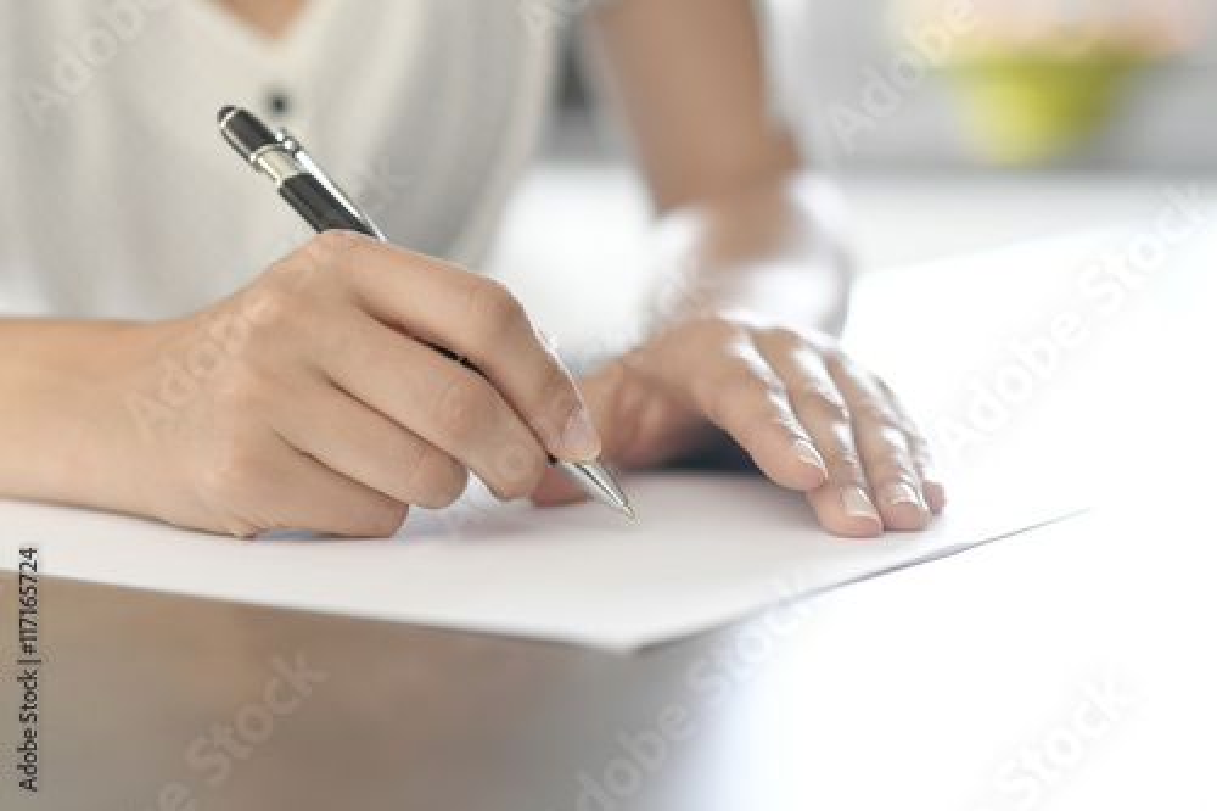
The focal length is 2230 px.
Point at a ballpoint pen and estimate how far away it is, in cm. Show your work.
Position in the image: (346, 215)
Edge pixels: (225, 108), (629, 512)
Apparent size = √((629 - 225)² + (512 - 108)²) = 571 px
True size ≈ 12.9 cm
Depth = focal length · true size / apparent size = 2230 · 12.9 / 571 = 50.4 cm
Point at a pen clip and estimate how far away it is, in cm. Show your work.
Position in the image: (324, 179)
Edge pixels: (278, 132), (383, 239)
Apparent size = √((383 - 278)² + (239 - 132)²) = 150 px
True size ≈ 3.4 cm
Depth = focal length · true size / apparent size = 2230 · 3.4 / 150 = 50.5 cm
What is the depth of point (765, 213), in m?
0.754
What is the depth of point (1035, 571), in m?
0.481
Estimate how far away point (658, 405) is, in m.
0.546
